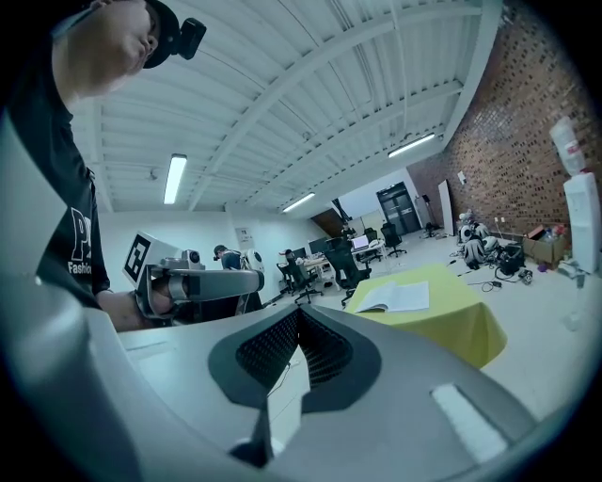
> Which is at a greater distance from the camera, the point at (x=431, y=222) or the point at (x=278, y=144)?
The point at (x=431, y=222).
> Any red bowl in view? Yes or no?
No.
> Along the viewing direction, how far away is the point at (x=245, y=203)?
12.8 ft.
